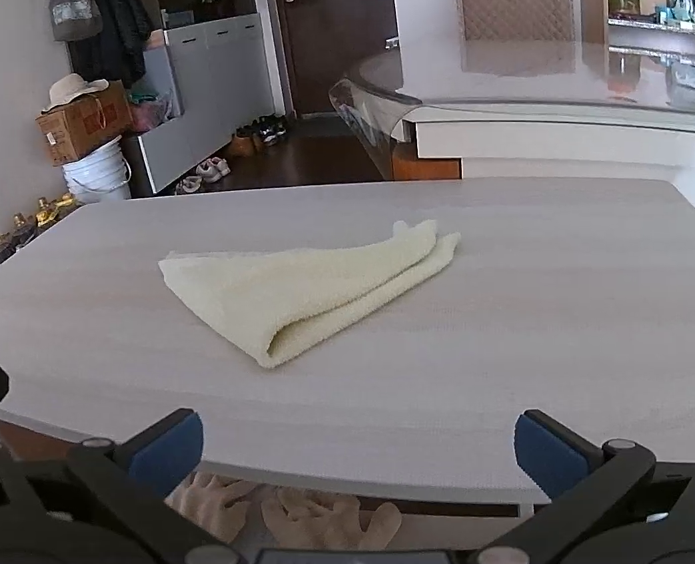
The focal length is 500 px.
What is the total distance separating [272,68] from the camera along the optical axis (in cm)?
334.6

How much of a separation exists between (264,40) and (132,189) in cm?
165.8

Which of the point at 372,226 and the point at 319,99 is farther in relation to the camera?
the point at 319,99

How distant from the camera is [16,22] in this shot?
63.94 inches

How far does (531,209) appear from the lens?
1.435 ft

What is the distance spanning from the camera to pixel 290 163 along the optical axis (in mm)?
2750

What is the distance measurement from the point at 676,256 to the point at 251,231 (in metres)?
0.385

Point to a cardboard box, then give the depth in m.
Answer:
(82, 122), 1.829 m

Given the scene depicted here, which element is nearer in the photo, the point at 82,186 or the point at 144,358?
the point at 144,358

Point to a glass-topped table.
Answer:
(588, 82)

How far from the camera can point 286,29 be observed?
3274mm

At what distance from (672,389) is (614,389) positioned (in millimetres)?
37

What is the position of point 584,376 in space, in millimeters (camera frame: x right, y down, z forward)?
(131, 52, 250)

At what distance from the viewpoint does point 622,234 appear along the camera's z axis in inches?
14.90

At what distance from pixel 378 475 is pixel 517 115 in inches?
15.40

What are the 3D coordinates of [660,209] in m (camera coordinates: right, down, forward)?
(0.303, -0.074, 0.409)

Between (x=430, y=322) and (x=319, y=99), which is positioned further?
(x=319, y=99)

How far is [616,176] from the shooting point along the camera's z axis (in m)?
0.485

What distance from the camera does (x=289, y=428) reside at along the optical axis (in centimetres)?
25.0

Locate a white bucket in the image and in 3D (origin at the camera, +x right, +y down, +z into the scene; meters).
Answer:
[96,176], at (-1.105, -0.475, 1.956)

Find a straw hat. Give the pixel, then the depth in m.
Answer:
(73,89), 1.846 m
